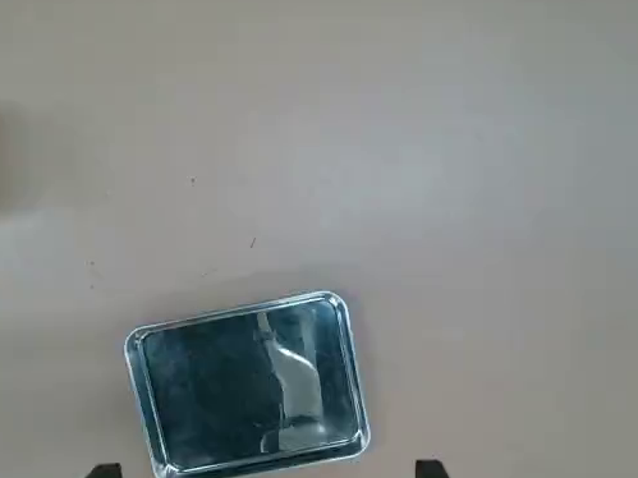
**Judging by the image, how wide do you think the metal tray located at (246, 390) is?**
268 millimeters

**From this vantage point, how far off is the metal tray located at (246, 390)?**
599 millimeters

